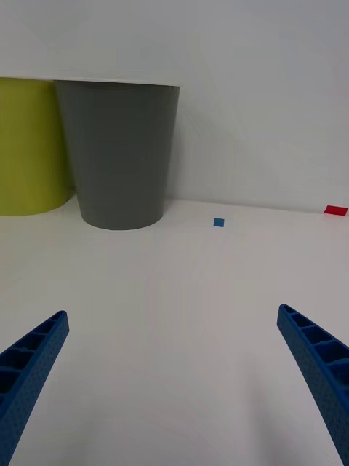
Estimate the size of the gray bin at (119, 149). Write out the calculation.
Real size ≈ 22.7 cm
Edges: (108, 229), (117, 83)
Apparent size = √((117 - 108)² + (229 - 83)²) = 146 px
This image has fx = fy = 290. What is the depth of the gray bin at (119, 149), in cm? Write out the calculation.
Distance = focal length · real size / apparent size = 290 · 22.7 / 146 = 45.1 cm
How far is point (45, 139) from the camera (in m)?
0.491
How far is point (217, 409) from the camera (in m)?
0.221
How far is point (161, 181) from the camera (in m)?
0.497
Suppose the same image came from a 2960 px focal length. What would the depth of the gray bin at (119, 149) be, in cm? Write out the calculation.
Distance = focal length · real size / apparent size = 2960 · 22.7 / 146 = 460.2 cm
